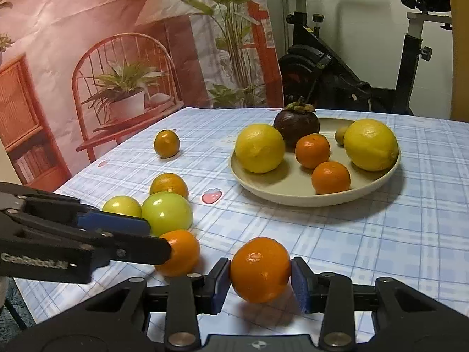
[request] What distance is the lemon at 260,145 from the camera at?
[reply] 27.6 centimeters
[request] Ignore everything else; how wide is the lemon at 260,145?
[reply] 5.5 centimeters
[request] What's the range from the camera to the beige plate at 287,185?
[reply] 28.0 centimeters
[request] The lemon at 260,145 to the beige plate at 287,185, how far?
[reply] 5.2 centimeters
